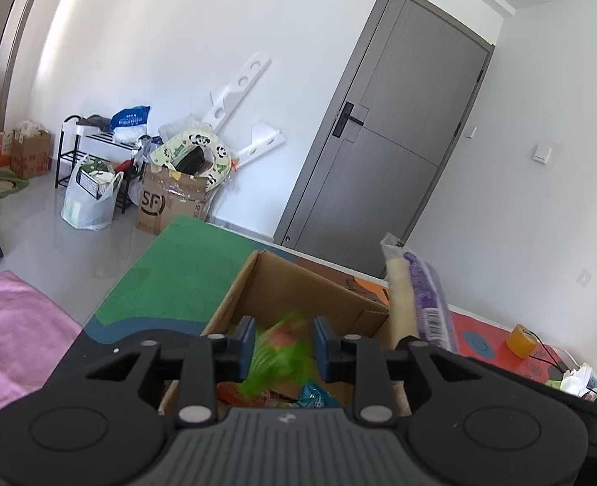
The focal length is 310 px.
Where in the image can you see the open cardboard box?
[243,288]

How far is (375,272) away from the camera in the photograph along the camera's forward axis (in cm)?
222.7

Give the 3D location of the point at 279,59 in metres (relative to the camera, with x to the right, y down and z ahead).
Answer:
(-0.102, -1.083, 1.600)

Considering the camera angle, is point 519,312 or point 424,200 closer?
point 519,312

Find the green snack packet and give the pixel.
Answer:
(285, 356)

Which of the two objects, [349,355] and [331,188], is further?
[331,188]

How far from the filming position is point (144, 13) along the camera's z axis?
1391 millimetres

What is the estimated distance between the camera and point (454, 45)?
1.545 metres

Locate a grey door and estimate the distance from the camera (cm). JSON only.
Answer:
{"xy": [393, 138], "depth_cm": 182.4}

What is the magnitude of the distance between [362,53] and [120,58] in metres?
1.536

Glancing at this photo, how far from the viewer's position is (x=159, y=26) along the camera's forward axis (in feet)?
4.739

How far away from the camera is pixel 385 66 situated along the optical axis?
1631 mm

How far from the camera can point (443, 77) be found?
1649mm

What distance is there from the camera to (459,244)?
152.3 cm

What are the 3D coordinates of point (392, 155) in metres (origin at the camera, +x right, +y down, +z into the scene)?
(0.605, -0.557, 1.873)

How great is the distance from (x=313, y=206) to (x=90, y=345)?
5.983 ft

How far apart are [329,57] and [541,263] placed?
155.2 cm

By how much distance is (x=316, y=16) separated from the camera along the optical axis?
1.486 meters

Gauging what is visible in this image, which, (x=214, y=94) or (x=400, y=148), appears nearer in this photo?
(x=214, y=94)

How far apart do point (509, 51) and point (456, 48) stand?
0.375 m
